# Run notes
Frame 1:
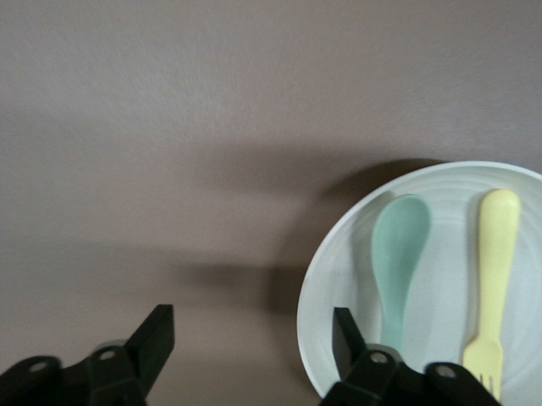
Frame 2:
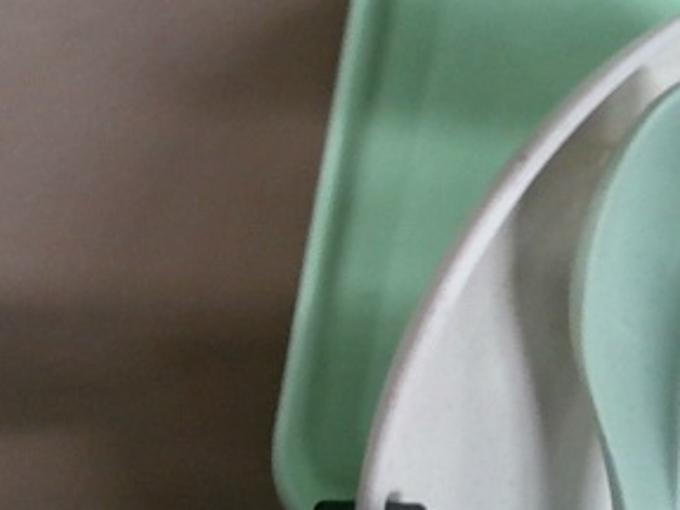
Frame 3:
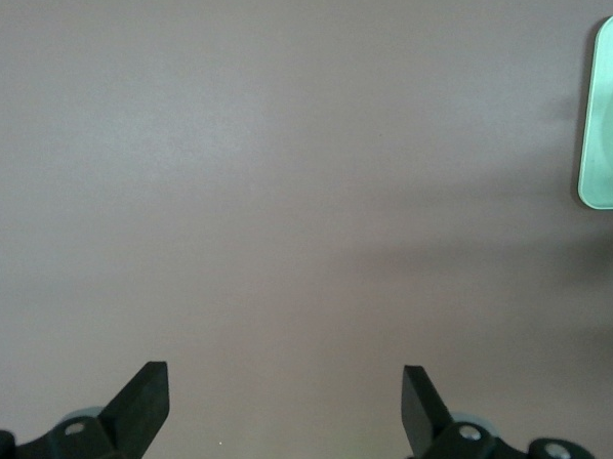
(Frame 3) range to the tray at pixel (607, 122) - 22.1 inches
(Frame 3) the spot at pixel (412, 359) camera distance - 24.6 inches
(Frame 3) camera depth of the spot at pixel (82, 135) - 22.6 inches
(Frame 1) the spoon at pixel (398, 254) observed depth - 8.4 inches
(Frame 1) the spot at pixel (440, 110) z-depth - 8.1 inches
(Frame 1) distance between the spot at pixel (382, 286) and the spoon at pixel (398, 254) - 0.9 inches
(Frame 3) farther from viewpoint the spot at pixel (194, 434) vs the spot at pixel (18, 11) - The spot at pixel (194, 434)
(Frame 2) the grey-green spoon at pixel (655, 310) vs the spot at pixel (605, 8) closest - The grey-green spoon at pixel (655, 310)
